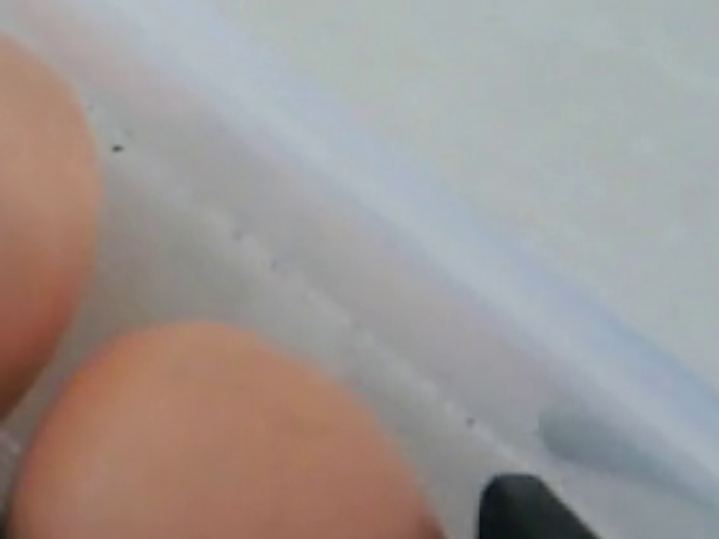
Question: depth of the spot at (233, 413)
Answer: About 0.103 m

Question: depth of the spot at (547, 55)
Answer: About 0.157 m

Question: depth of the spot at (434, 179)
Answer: About 0.154 m

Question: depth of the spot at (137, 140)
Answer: About 0.155 m

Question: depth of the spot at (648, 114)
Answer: About 0.156 m

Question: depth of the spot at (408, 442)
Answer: About 0.148 m

